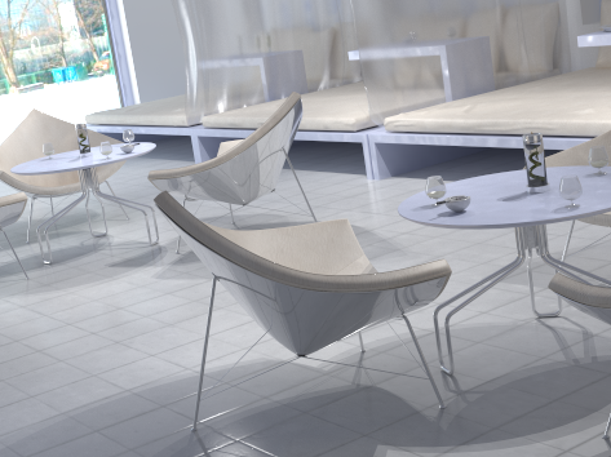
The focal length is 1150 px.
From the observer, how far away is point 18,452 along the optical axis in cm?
360

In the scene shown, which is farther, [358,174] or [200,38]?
[200,38]

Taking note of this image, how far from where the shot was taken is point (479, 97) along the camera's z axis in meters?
7.49

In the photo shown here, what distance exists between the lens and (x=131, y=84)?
39.3ft

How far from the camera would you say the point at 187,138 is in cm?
1107

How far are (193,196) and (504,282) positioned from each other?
1.99 metres

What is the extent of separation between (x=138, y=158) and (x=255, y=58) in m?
1.55

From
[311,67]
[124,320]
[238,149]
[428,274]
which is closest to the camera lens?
[428,274]

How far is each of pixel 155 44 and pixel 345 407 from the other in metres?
8.91

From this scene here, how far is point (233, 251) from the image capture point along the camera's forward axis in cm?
326

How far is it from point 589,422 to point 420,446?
471 mm

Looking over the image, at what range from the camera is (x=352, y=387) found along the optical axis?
3.74 meters

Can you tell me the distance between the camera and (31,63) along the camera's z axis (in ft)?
42.8

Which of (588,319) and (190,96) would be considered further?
(190,96)

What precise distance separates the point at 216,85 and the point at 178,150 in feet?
4.13

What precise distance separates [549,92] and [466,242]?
2.16 m

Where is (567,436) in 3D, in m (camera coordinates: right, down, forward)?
(0.71, 0.56, 3.14)

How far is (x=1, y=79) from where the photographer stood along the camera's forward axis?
12845 mm

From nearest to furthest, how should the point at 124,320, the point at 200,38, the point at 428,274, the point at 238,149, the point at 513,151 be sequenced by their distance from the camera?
the point at 428,274, the point at 124,320, the point at 238,149, the point at 513,151, the point at 200,38

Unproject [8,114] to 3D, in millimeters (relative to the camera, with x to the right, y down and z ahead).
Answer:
(-3388, -1304, 12930)

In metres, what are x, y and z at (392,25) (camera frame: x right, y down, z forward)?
(0.56, -1.31, 7.37)

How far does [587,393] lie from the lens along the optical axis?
11.2 feet

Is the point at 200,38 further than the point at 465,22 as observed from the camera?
Yes
